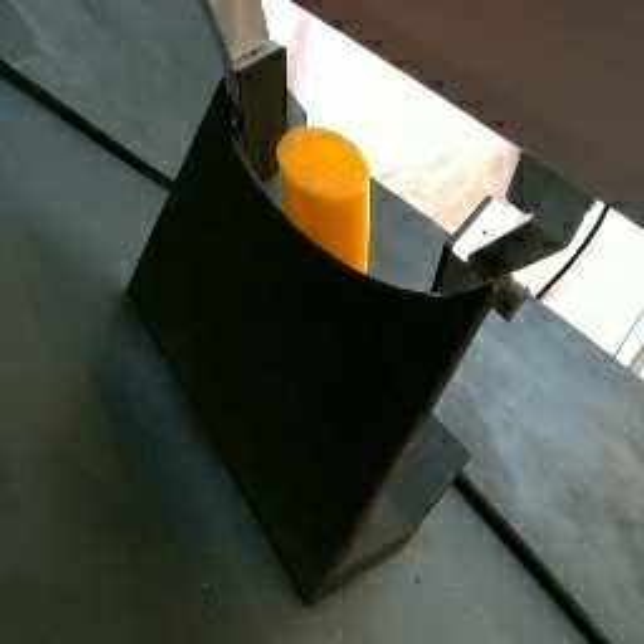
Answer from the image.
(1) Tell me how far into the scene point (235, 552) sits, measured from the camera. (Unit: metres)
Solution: 0.097 metres
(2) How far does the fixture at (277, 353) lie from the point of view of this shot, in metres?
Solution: 0.118 metres
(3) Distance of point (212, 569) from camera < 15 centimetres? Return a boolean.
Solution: True
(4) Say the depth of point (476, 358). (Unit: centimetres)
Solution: 35.8 centimetres
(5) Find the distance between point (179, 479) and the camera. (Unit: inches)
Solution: 4.0 inches
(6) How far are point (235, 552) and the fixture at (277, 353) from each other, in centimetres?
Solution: 4.2 centimetres
